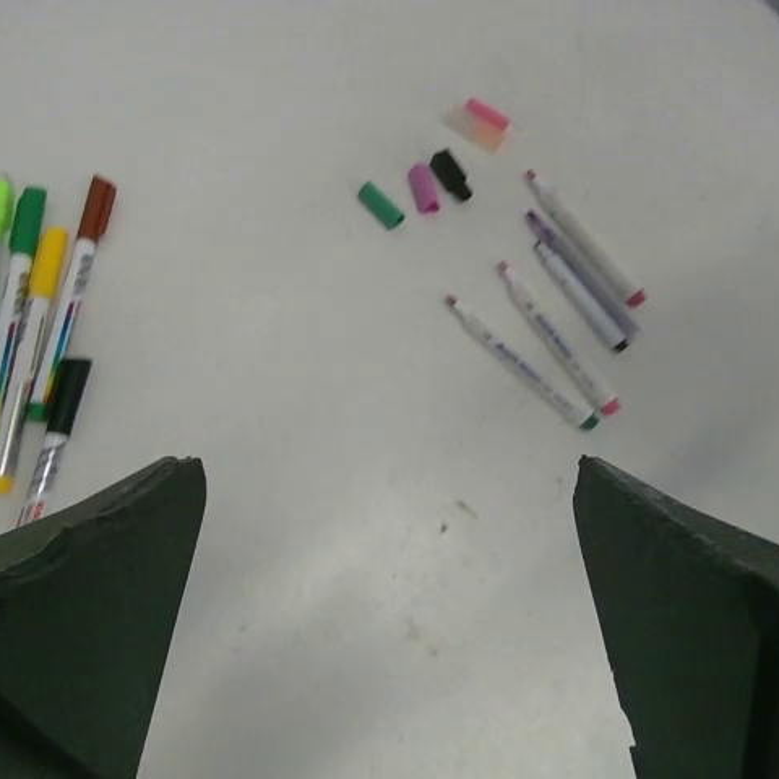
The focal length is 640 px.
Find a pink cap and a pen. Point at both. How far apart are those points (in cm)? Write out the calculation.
Pink cap: pixel (422, 182), depth: about 39.0 cm
Pen: pixel (101, 190), depth: about 34.7 cm
Gap in the image plane: about 18.0 cm
Depth gap = 39.0 - 34.7 = 4.3 cm
Distance = sqrt(gap in the image plane^2 + depth gap^2) = sqrt(18.0^2 + 4.3^2) = 18.5 cm
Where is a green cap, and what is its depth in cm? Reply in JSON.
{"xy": [25, 231], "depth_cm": 33.1}
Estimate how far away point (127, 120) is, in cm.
37.6
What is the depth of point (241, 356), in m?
0.341
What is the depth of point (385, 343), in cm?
35.9
